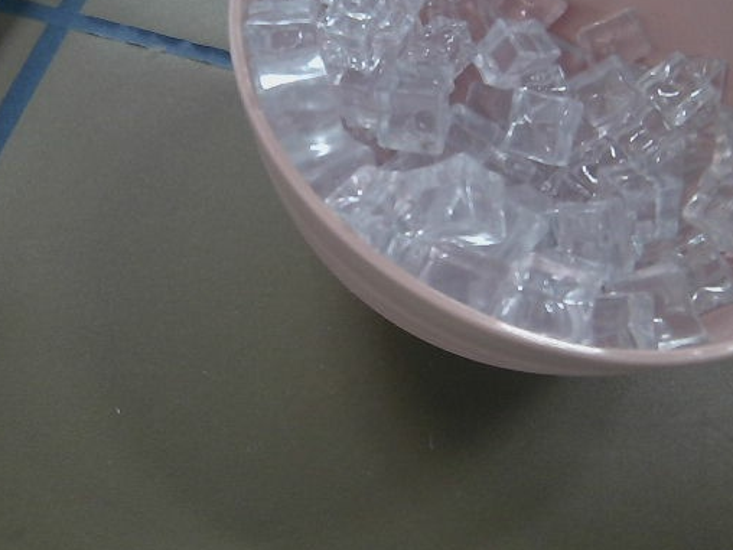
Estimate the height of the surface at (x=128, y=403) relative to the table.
0 millimeters
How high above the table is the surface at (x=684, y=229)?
52 millimeters
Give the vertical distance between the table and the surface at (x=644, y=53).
49 millimeters
